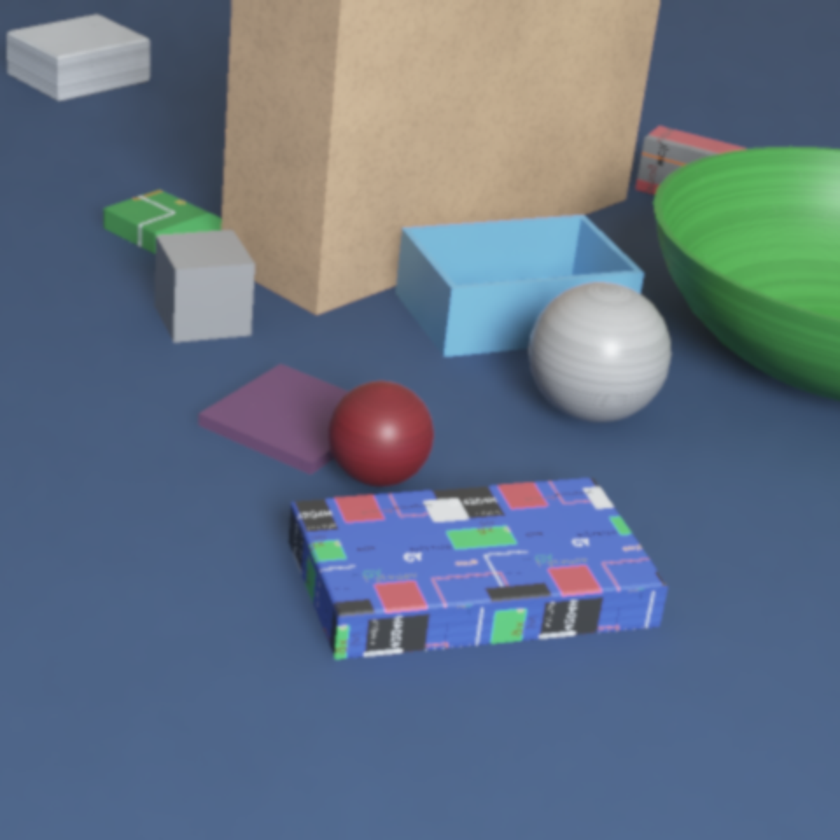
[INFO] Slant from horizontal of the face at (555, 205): 90°
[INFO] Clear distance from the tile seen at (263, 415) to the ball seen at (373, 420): 5 mm
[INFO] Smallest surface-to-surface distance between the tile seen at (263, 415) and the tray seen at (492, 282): 61 mm
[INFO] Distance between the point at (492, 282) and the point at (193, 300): 128 mm
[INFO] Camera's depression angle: 30°
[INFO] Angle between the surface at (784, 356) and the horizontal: 56°
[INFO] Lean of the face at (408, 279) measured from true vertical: 0°
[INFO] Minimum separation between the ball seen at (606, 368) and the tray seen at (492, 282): 28 mm
